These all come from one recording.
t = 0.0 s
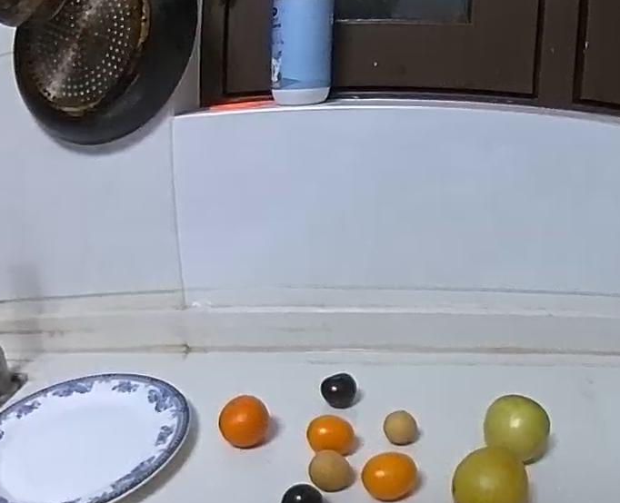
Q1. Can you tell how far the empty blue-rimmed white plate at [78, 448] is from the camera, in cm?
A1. 42.5

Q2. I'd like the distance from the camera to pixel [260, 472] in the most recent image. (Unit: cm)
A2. 38.4

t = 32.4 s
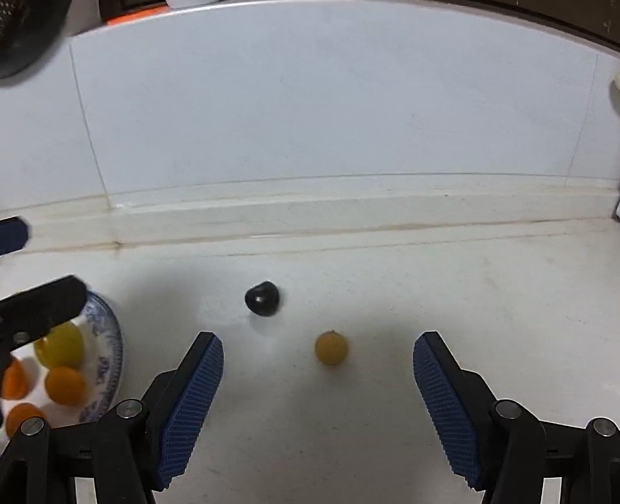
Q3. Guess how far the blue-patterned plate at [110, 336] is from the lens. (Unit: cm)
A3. 27.5

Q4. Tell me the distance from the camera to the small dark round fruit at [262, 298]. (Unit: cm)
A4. 29.8

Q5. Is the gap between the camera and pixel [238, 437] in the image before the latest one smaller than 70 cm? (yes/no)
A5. yes

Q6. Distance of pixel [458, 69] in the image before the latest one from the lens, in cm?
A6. 56.2

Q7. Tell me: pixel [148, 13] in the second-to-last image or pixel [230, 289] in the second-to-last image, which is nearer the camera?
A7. pixel [148, 13] in the second-to-last image

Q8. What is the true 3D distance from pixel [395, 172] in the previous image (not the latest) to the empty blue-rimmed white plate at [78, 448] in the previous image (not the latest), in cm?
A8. 37.6

